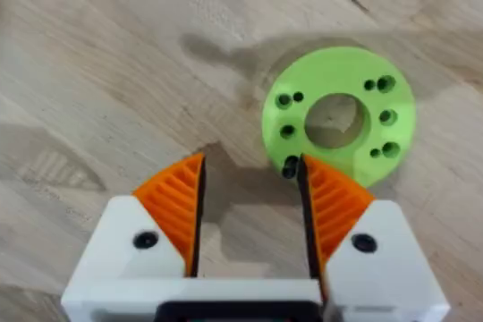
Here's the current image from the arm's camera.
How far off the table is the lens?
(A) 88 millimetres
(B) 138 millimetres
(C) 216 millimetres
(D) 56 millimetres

(C)

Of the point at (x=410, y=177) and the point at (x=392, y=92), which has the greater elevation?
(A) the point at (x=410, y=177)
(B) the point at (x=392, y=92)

(B)

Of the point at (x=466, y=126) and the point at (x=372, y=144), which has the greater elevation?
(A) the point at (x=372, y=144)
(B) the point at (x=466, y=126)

(A)

